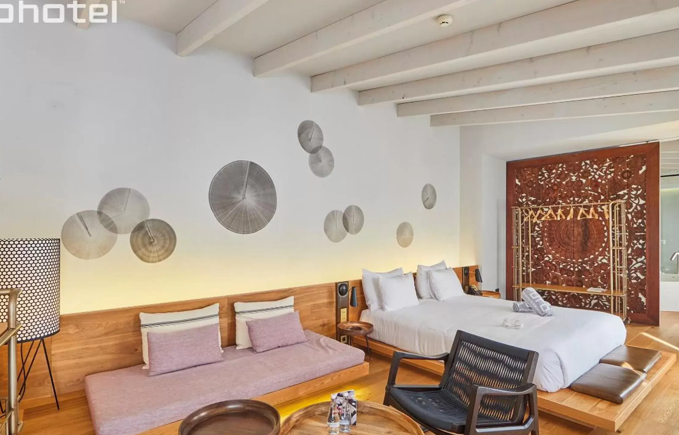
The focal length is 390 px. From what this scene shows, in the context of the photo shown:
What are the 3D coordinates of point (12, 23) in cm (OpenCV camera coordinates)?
(-234, -138, 276)

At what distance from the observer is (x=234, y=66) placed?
154 inches

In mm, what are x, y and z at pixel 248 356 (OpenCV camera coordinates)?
(-783, 1194, 3220)

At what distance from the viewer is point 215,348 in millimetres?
3082

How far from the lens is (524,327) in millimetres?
3616

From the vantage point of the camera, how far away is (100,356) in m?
2.85

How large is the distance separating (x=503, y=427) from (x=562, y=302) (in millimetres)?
4916

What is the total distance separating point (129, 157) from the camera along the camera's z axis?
3.21 meters

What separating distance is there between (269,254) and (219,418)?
2.14m

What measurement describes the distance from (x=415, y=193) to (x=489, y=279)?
2145 mm

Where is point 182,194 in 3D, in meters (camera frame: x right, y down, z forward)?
(-1.43, -0.20, 3.49)

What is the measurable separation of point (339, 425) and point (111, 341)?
200cm

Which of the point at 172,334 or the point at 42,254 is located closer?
the point at 42,254

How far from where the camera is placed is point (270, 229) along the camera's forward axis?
13.4ft

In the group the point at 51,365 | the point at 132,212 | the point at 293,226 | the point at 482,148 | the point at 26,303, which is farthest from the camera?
the point at 482,148

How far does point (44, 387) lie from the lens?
261cm

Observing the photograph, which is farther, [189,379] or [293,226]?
[293,226]

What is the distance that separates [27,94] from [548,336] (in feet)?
14.7

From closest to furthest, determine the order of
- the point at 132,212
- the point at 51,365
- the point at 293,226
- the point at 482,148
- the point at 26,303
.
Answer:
1. the point at 26,303
2. the point at 51,365
3. the point at 132,212
4. the point at 293,226
5. the point at 482,148

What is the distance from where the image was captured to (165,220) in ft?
11.1

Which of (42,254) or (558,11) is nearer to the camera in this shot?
(42,254)

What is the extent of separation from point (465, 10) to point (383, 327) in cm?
304

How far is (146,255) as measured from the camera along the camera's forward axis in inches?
128
